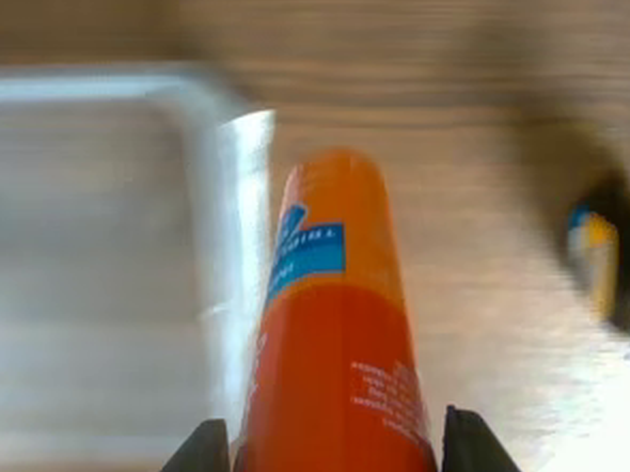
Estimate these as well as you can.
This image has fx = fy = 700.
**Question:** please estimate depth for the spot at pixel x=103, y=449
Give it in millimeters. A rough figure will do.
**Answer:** 364 millimetres

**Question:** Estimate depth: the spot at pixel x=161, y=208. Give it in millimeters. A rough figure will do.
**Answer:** 326 millimetres

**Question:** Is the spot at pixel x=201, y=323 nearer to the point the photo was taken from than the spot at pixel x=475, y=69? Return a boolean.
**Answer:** false

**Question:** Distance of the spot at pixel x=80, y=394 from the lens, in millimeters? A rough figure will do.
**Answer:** 357 millimetres

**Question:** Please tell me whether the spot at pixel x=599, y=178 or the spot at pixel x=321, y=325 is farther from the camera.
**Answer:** the spot at pixel x=599, y=178

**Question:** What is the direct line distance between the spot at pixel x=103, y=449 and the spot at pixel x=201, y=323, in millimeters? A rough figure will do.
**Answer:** 91 millimetres

